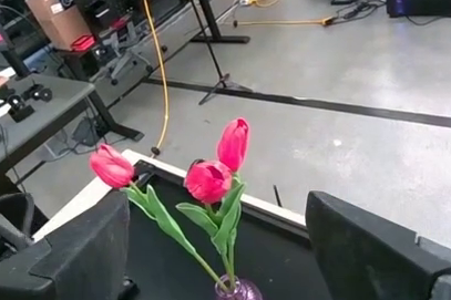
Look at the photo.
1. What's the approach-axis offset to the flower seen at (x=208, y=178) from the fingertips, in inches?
6.1in
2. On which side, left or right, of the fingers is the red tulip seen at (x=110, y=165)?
left
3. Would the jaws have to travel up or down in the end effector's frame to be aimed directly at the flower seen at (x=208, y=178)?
down
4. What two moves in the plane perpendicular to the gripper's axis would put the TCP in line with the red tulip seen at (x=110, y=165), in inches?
3.8in to the left, 3.8in down
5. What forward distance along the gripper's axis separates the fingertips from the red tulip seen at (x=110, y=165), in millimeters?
248mm
